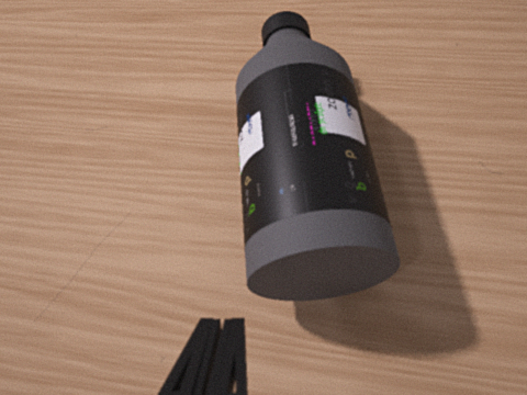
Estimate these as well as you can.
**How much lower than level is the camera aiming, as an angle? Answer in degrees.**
59

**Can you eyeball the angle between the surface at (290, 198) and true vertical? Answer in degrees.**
74

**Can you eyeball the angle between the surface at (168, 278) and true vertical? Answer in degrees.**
90

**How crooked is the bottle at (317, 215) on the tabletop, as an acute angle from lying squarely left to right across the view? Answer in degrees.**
86

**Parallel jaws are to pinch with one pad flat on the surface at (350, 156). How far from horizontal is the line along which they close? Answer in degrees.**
55

